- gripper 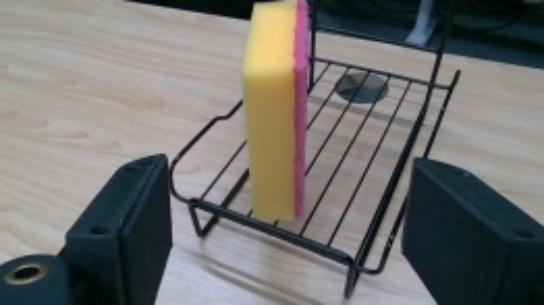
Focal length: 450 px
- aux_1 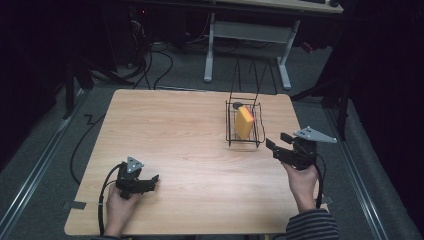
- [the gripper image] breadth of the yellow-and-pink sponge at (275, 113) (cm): 3.0
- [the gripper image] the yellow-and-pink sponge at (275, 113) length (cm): 12.4
